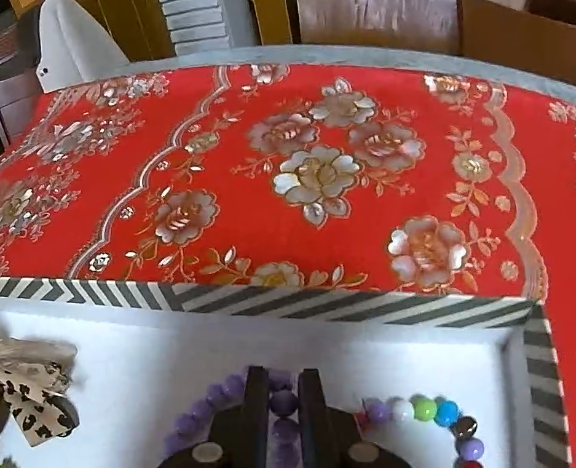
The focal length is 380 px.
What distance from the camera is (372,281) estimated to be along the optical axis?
17.9 cm

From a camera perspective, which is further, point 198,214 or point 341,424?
point 198,214

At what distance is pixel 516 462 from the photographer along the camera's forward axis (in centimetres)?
10.4

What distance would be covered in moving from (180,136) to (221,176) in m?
0.080

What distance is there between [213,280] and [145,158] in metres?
0.149

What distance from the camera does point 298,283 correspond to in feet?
0.602

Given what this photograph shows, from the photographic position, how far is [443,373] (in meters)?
0.137

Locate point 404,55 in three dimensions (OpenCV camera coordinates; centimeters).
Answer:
(13.1, -20.6, 37.9)

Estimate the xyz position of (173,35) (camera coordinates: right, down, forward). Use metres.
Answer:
(-0.322, -0.584, 0.947)

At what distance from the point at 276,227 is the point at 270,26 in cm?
83.9

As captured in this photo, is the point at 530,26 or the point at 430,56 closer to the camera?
the point at 430,56

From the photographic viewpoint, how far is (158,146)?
0.298 meters

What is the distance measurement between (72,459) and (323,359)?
0.124 m

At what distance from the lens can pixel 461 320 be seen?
132 millimetres

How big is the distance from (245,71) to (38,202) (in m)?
0.232

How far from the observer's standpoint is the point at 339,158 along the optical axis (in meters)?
0.249

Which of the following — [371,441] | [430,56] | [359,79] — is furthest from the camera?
[430,56]

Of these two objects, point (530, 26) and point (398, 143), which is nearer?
point (398, 143)

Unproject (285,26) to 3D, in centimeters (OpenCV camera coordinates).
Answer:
(-0.3, -52.7, 85.1)

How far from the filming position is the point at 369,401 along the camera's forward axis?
13.3 centimetres

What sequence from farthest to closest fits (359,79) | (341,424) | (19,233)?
(359,79) > (19,233) > (341,424)

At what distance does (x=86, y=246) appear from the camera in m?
0.227

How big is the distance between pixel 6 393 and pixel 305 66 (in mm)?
349
